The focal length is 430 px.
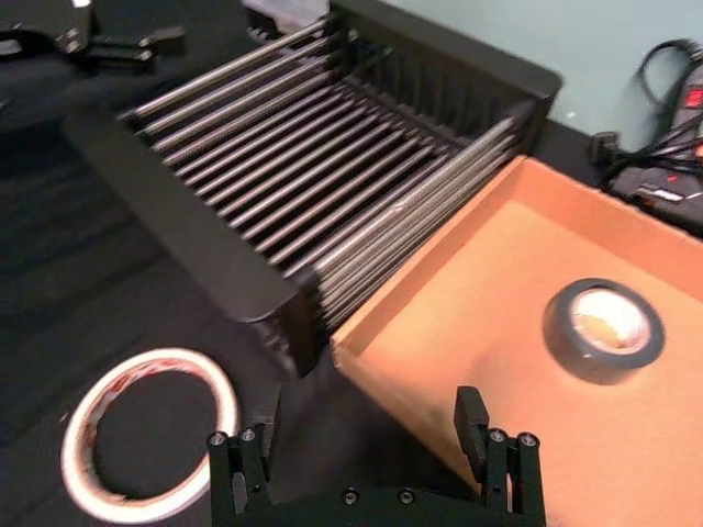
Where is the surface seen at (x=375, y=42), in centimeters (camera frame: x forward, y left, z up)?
(36.5, -1.8, 19.3)

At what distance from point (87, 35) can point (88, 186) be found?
13.8 centimetres

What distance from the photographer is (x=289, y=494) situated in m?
0.22

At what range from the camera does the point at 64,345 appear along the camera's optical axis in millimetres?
281

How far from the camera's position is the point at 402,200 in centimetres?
24.0

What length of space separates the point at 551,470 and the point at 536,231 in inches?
6.68

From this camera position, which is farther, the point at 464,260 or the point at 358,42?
the point at 358,42

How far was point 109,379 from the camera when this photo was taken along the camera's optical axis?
0.826ft

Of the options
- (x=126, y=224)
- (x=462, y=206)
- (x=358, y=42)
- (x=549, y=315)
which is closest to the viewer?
(x=549, y=315)

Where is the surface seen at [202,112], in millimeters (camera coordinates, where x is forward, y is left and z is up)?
(354, 125, 130)

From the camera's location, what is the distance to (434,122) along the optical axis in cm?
36.9

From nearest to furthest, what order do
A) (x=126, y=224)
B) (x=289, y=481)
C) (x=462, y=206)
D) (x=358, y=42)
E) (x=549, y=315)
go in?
(x=289, y=481) < (x=549, y=315) < (x=462, y=206) < (x=126, y=224) < (x=358, y=42)

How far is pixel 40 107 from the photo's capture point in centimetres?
44.9

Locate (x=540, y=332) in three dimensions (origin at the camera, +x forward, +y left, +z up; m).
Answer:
(0.274, -0.119, -0.040)

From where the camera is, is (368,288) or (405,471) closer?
(405,471)

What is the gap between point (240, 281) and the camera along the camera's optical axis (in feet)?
0.65

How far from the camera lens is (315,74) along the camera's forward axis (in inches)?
15.77

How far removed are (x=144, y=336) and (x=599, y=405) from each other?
0.28 meters

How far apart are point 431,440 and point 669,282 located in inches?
8.08

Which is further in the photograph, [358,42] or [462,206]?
[358,42]

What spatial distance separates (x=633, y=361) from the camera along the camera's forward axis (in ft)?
0.77

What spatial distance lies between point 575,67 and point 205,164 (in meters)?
0.32

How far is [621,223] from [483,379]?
0.484 feet
